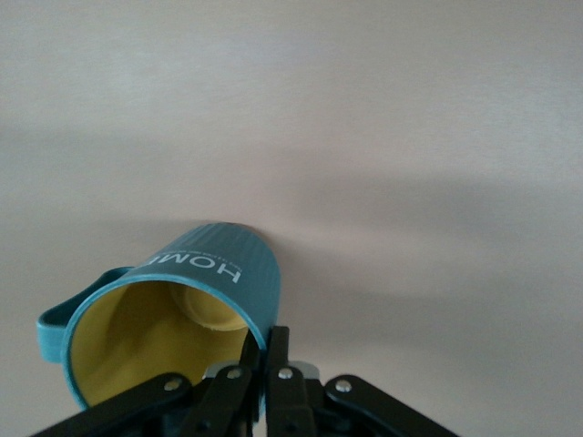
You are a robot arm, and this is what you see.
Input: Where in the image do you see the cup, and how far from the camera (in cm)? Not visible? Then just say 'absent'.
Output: (215, 268), 14.7 centimeters
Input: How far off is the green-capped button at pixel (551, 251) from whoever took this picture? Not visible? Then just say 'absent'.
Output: absent
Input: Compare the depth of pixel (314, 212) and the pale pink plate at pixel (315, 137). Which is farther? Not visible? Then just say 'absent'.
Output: absent
